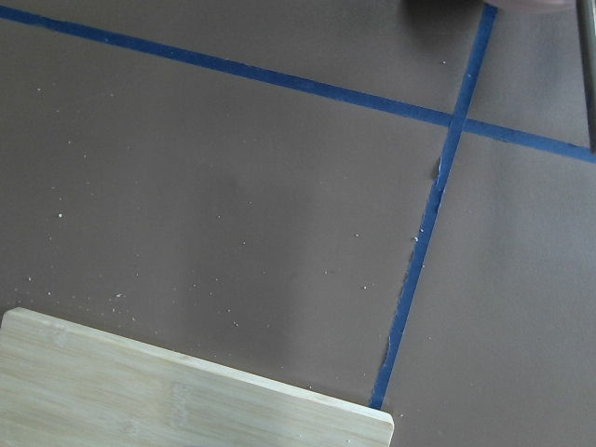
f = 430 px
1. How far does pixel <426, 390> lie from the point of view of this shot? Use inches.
13.8
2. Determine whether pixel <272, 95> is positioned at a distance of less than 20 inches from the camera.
Yep
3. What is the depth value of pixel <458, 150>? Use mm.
336
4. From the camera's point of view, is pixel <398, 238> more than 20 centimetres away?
Yep
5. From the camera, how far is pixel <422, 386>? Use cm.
35.2
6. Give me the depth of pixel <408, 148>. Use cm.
33.9
